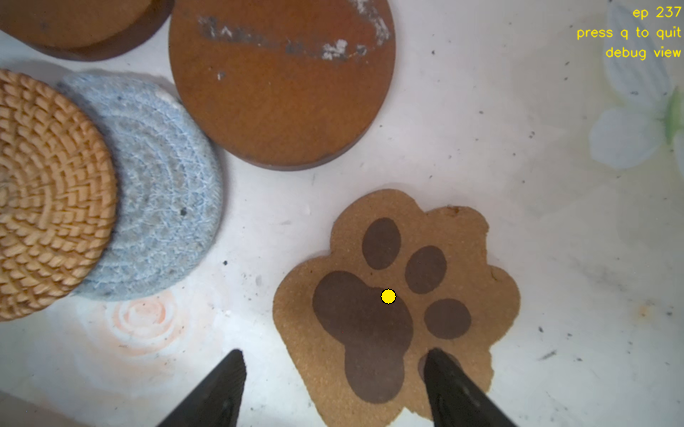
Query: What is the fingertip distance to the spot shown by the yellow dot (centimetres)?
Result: Roughly 4.5 centimetres.
